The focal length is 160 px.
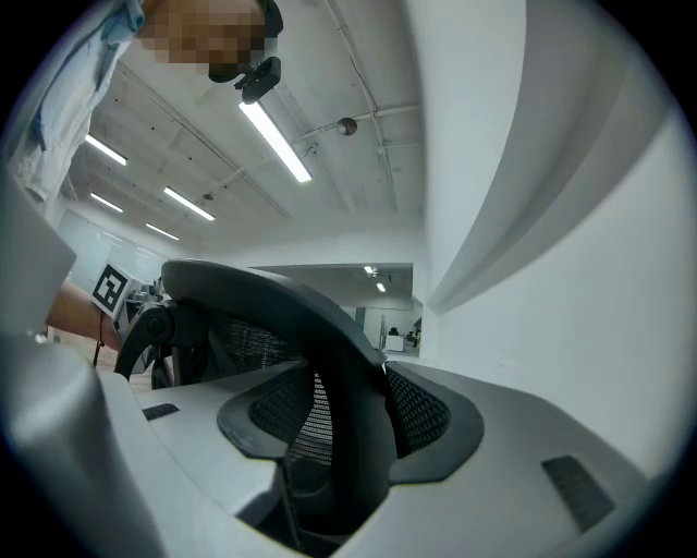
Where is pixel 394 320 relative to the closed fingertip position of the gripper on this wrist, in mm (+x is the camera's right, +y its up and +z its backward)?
(1832, -1640, -6442)

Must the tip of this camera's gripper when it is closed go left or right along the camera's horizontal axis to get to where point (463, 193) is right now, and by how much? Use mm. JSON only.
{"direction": "right", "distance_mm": 466}

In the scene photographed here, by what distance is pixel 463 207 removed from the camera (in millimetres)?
571

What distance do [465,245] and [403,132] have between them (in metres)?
1.71

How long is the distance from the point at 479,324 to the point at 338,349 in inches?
38.25

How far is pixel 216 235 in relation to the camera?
515.4cm

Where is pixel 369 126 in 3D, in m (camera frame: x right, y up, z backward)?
(0.228, 1.793, -1.522)

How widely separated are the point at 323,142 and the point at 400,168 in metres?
1.07

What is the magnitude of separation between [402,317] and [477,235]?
642.5 centimetres

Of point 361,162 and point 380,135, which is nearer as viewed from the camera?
point 380,135

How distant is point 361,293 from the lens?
21.389 ft

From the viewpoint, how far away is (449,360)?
1.23 meters

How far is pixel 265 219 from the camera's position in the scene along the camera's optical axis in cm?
414.6

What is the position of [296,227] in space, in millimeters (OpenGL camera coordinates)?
(-1226, 1204, -3590)

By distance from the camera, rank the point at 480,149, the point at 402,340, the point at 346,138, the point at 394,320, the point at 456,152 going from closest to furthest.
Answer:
the point at 480,149 < the point at 456,152 < the point at 346,138 < the point at 402,340 < the point at 394,320

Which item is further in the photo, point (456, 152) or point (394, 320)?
point (394, 320)

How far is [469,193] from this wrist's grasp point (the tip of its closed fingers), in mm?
682

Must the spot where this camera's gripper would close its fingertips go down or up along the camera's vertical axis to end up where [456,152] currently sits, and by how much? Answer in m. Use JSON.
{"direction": "up", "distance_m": 0.607}

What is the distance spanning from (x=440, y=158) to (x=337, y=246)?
2.35 m

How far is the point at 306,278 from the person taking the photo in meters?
6.74

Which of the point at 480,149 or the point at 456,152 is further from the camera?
the point at 456,152

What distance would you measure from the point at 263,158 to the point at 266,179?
52.8 cm

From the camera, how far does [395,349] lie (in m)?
2.58

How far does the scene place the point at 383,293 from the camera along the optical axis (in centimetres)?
653.2

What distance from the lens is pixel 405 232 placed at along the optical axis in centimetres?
263.0

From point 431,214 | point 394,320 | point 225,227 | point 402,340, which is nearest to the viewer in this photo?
point 431,214

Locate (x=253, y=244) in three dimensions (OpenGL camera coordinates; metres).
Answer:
(-2.601, 0.941, -4.007)
